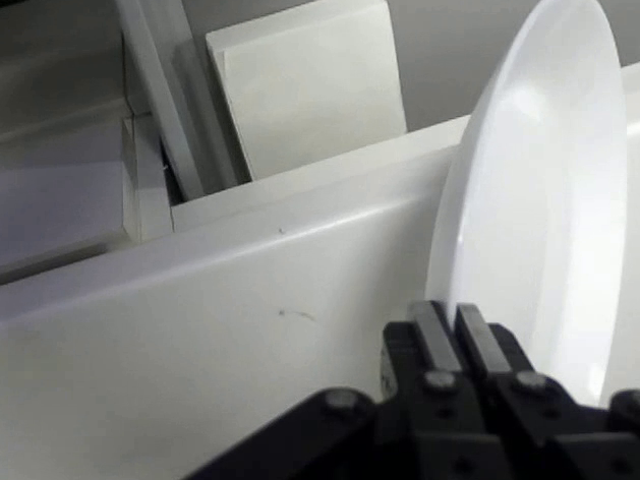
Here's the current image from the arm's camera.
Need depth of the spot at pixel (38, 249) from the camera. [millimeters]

352 millimeters

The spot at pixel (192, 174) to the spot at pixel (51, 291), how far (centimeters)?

13.7 centimeters

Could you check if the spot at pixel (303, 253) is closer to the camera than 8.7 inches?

No

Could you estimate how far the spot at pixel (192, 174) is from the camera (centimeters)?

42.1 centimeters

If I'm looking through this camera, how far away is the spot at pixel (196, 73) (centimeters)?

45.4 centimeters

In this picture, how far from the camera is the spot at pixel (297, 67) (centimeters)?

42.6 centimeters

